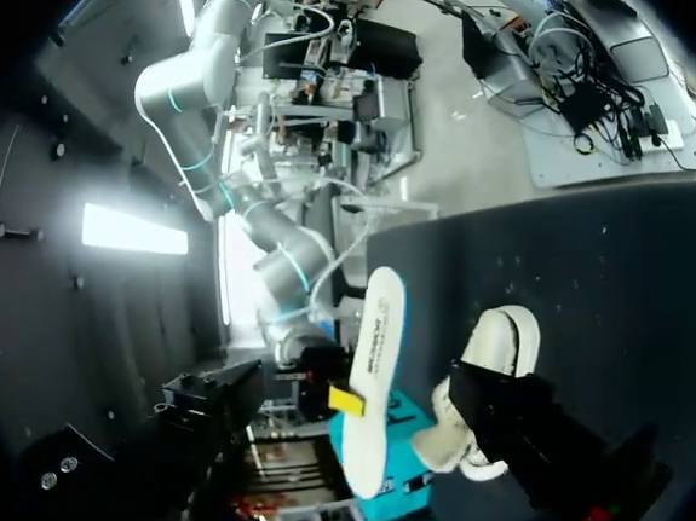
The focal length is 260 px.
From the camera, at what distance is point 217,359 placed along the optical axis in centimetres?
489.4

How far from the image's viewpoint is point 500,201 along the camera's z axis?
3.525ft

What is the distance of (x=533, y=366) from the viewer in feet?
0.744

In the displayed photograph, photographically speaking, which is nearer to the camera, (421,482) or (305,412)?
(305,412)

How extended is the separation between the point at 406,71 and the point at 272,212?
1.938 m

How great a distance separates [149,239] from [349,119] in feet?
7.337

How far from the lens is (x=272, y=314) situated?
437 millimetres

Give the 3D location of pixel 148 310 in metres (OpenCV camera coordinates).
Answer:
(-3.011, 0.680, 2.930)

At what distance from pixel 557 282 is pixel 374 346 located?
0.690 ft

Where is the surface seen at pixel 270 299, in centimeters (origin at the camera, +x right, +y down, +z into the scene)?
(-13.2, 6.5, 42.0)

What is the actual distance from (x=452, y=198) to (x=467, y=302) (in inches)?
49.51

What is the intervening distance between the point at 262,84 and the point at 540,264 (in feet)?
20.082

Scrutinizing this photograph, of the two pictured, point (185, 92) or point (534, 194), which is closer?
point (185, 92)

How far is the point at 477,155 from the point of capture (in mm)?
1192

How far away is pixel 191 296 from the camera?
184.50 inches

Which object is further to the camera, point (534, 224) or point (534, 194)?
point (534, 194)

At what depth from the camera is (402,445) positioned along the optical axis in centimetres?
37.9

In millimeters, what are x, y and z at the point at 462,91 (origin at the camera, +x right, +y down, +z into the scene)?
(683, -1050, 1196)

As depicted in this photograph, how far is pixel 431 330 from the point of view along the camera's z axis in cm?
45.7

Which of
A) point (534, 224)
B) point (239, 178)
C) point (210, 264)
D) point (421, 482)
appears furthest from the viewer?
point (210, 264)

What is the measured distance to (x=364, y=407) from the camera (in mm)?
211

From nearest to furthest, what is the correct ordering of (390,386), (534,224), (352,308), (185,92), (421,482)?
(390,386)
(534,224)
(185,92)
(421,482)
(352,308)

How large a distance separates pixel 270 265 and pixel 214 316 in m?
5.489
